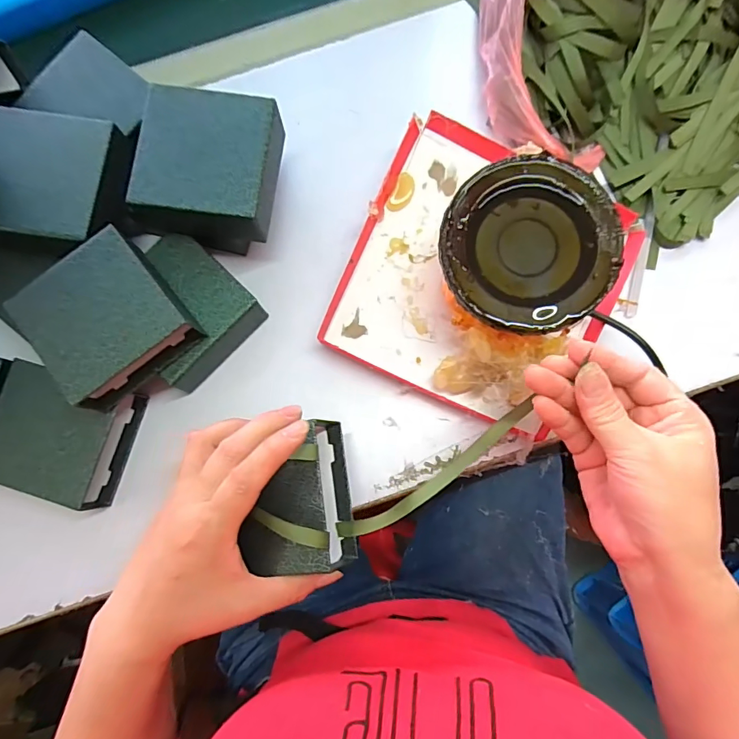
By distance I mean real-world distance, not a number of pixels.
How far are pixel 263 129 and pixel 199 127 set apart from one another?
0.148ft

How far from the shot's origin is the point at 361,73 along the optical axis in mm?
427

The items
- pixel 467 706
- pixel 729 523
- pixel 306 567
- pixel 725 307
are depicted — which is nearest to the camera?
pixel 467 706

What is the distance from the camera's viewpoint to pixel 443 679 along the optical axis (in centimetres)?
23.7

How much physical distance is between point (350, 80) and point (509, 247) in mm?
237

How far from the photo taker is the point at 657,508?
0.734 ft

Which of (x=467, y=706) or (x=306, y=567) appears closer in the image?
(x=467, y=706)

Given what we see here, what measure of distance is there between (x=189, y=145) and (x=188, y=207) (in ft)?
0.15

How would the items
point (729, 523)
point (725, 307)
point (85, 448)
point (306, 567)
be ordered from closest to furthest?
point (306, 567) → point (85, 448) → point (725, 307) → point (729, 523)

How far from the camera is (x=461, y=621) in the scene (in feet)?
1.23

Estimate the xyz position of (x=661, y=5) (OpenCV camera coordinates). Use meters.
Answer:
(0.240, -0.295, 0.396)

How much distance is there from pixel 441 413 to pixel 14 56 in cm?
48.7

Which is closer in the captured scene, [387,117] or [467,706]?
[467,706]

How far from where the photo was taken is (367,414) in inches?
14.16

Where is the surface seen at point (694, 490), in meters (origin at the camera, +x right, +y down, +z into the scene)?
(0.170, 0.064, 0.224)

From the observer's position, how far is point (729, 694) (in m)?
0.22

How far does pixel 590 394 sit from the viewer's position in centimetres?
25.3

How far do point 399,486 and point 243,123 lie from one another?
0.938 ft

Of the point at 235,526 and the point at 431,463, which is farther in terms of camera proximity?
the point at 431,463

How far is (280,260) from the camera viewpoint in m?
0.40

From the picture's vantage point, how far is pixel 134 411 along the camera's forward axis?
36.5 centimetres

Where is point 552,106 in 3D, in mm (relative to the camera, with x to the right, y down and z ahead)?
(147, -208, 380)

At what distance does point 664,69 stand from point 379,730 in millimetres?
517
